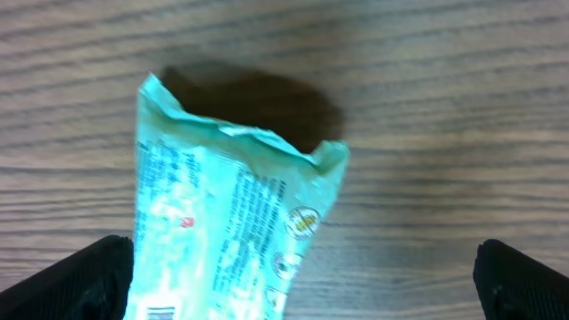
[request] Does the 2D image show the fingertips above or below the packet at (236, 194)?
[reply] In the 2D image, the fingertips are below the packet at (236, 194).
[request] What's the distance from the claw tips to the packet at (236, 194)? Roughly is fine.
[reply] Looks like 4 centimetres.
